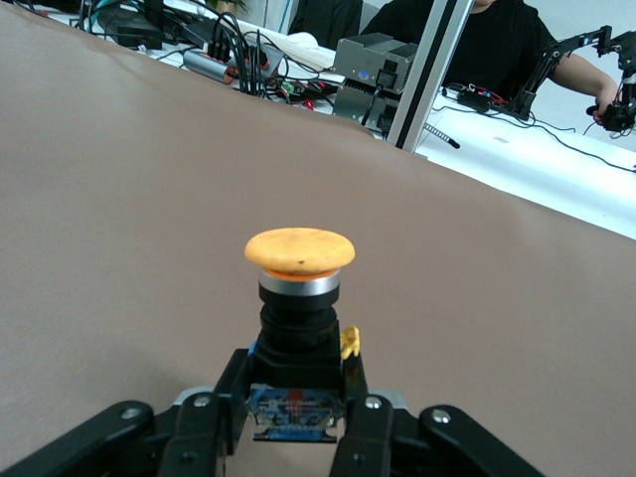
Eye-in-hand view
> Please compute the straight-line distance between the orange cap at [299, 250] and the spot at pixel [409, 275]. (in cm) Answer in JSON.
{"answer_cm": 21.3}
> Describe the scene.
A black gripper reaches over a plain brownish surface, with an object topped by a rounded yellow-orange cap at its centre. In the background are a clutter of cables and electronics, and a white table. A person in a black top is there with a hand on a black robotic arm.
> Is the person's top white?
No, the person's top is black.
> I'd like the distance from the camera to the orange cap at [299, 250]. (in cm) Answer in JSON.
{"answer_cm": 13.2}
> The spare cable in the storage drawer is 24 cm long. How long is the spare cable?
24 cm
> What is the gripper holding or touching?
It appears to be holding a black object with a silver ring and a rounded yellow-orange top.
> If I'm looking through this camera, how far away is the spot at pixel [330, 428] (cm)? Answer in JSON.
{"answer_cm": 14.4}
